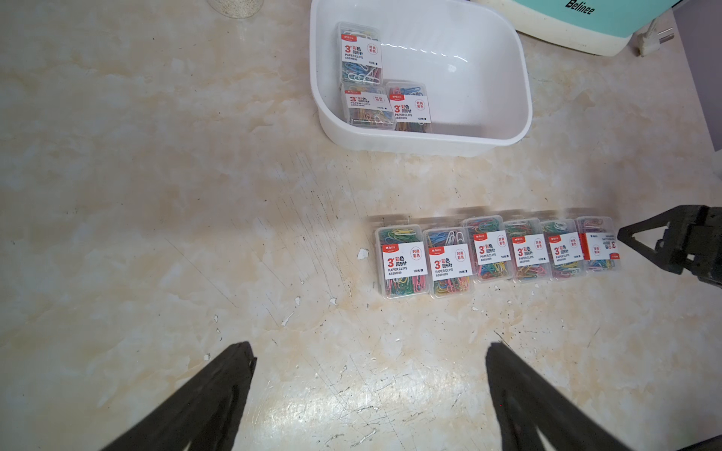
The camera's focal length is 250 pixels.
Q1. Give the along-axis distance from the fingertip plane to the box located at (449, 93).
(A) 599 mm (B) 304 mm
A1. (B)

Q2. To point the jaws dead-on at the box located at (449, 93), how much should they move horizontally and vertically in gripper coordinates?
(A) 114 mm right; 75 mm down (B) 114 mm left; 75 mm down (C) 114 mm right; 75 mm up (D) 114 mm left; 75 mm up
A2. (C)

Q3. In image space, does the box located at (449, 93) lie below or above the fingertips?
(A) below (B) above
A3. (B)

